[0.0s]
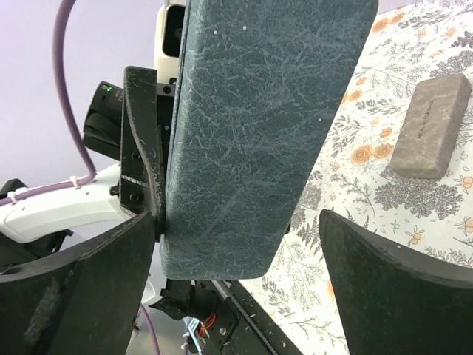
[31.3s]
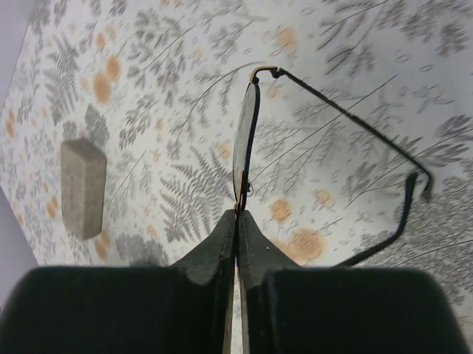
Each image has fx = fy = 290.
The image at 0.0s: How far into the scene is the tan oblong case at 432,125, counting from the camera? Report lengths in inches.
16.1 inches
